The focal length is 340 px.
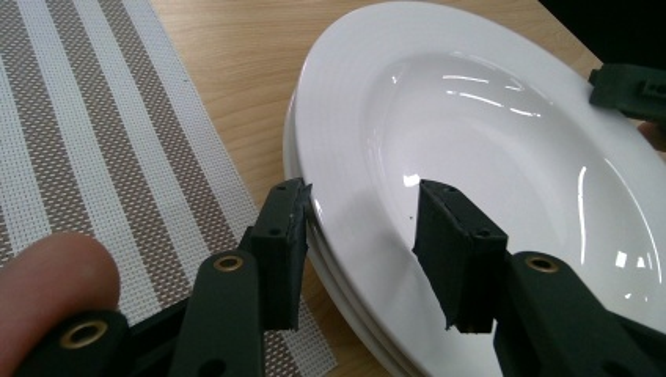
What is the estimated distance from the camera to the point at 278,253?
0.231 feet

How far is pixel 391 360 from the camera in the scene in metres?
0.087

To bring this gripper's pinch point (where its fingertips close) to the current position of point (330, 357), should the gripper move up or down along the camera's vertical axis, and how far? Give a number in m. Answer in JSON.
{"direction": "down", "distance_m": 0.058}

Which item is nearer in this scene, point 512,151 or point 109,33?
point 109,33

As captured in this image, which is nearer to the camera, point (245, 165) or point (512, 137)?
point (245, 165)

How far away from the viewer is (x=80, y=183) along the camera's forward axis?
0.132 m

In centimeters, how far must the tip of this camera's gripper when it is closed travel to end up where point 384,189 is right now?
3.6

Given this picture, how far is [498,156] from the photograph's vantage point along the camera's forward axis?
0.635 ft

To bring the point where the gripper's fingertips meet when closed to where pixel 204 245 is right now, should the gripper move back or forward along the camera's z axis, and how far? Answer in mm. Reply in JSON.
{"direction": "forward", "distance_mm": 23}

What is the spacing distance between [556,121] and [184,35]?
0.718 ft

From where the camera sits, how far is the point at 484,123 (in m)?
0.199

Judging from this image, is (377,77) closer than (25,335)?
No

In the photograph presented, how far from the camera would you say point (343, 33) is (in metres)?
0.148

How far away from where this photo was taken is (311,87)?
116 mm

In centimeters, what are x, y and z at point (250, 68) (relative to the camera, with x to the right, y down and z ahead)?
(-4.8, -7.0, 19.8)

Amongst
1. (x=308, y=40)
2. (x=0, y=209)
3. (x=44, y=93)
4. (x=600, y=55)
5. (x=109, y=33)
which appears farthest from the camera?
(x=600, y=55)

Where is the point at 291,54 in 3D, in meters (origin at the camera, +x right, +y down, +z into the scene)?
(-0.027, -0.086, 0.217)

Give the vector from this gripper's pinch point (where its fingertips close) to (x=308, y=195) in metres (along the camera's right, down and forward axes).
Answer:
(-0.016, -0.006, -0.021)

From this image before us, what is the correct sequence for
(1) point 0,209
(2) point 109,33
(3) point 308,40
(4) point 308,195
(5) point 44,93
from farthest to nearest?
(3) point 308,40 > (2) point 109,33 > (5) point 44,93 > (1) point 0,209 > (4) point 308,195

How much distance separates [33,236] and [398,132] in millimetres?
153

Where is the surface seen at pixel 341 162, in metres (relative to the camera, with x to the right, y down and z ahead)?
(0.003, -0.008, 0.103)

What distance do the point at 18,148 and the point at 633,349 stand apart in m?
0.187

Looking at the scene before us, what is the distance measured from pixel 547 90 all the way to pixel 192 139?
19.7 centimetres

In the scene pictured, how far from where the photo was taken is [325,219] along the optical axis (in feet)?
0.300

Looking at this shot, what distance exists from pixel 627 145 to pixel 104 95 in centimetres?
27.5

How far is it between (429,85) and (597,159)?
103 millimetres

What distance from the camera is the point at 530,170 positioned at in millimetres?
196
